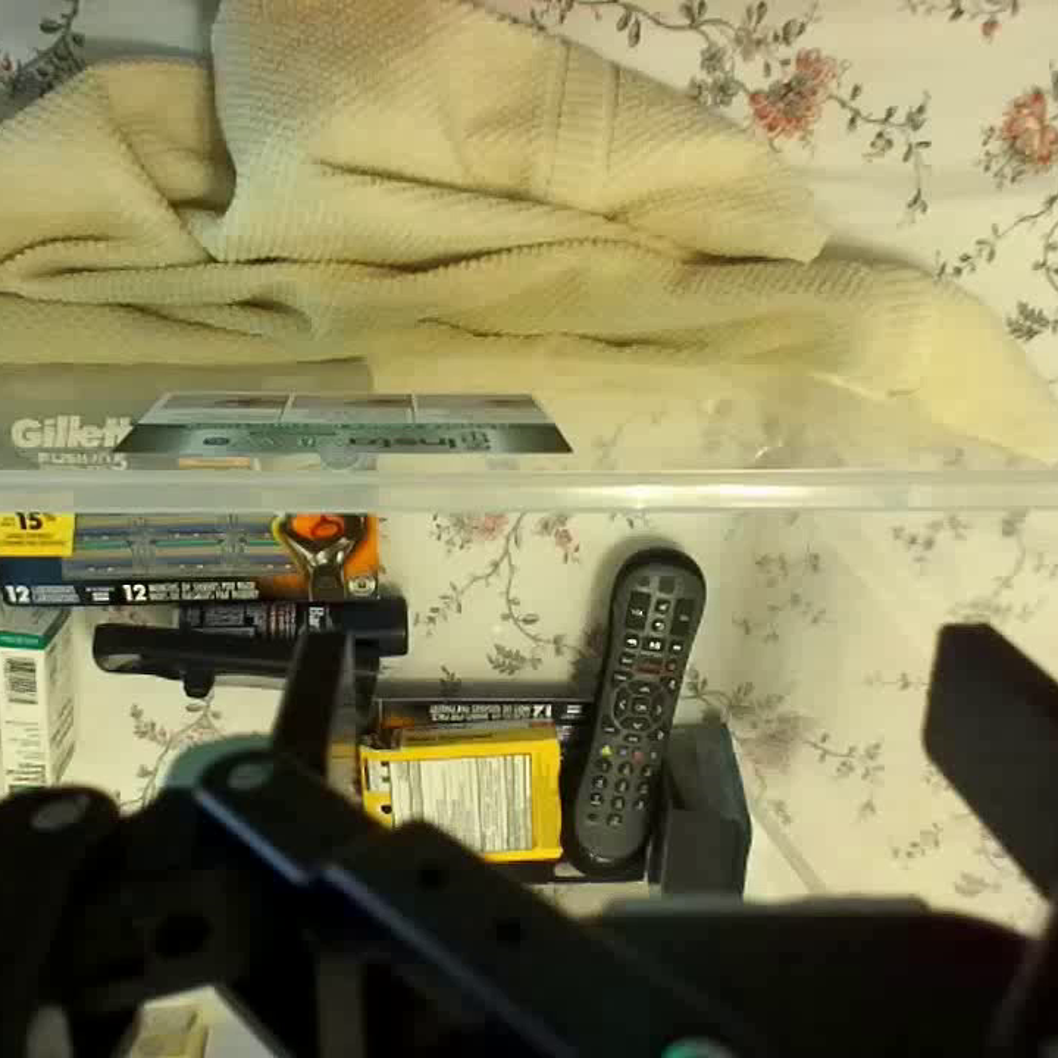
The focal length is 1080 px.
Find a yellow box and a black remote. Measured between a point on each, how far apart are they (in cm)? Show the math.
Yellow box: pixel (454, 776), depth: about 59.5 cm
Black remote: pixel (656, 607), depth: about 57.0 cm
Offset in the image plane: about 14.2 cm
Depth offset = 59.5 - 57.0 = 2.5 cm
Total distance = sqrt(offset in the image plane^2 + depth offset^2) = sqrt(14.2^2 + 2.5^2) = 14.4 cm
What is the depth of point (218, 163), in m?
0.469
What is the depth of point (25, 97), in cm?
47.5
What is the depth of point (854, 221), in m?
0.515
